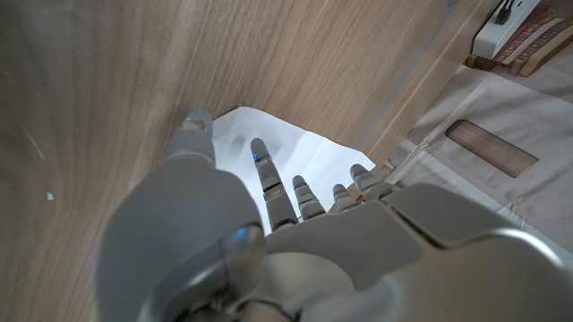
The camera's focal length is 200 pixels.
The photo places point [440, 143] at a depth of 0.526 m.
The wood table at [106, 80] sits 0.126 m from the camera.
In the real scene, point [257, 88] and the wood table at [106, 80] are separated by 0.112 m, point to point.
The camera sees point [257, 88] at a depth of 0.194 m.
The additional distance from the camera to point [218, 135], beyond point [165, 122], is 0.034 m.
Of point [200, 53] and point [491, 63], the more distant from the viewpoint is point [491, 63].
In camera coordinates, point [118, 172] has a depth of 0.162 m.
